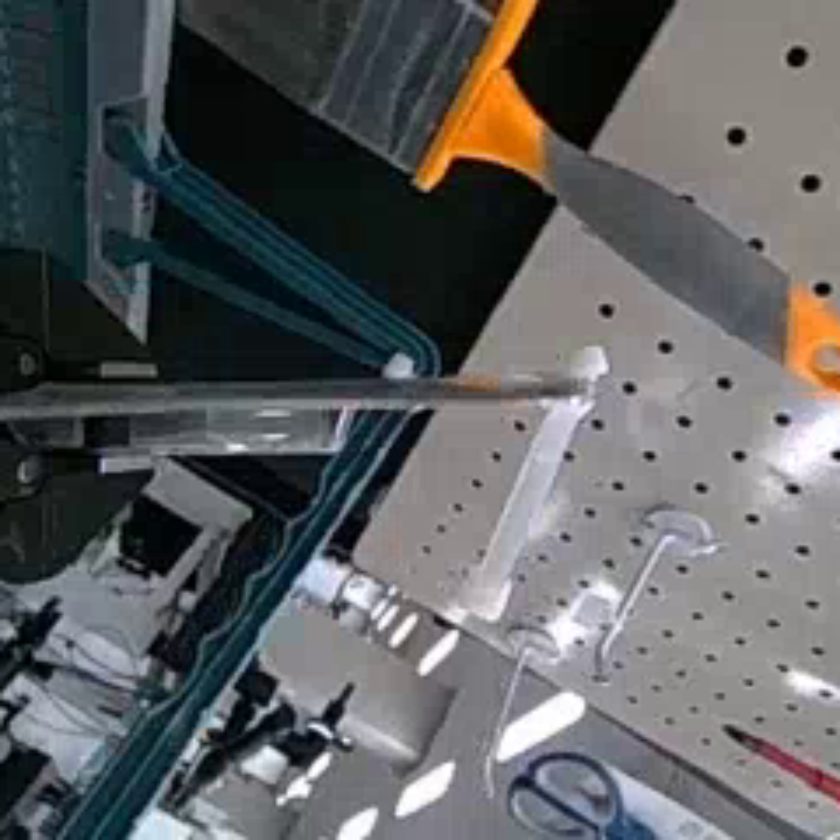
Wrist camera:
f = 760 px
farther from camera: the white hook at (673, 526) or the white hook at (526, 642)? The white hook at (526, 642).
